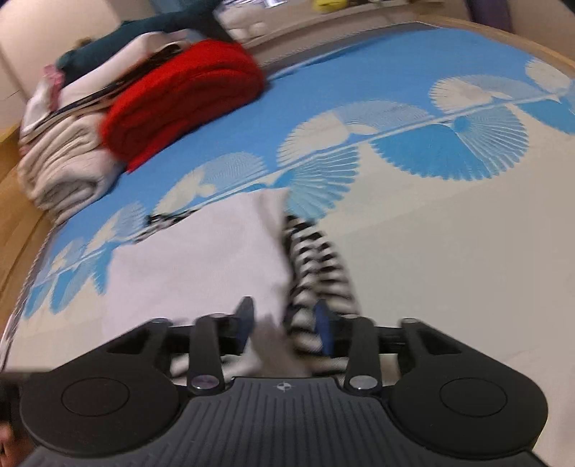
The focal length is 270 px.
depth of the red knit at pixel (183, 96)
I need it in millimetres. 688 millimetres
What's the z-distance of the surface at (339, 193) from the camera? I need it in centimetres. 33.7 centimetres
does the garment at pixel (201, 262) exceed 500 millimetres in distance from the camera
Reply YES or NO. NO
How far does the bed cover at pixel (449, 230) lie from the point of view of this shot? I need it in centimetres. 23.8 centimetres
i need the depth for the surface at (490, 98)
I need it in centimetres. 33.8 centimetres
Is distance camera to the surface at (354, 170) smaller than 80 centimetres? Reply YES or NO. YES
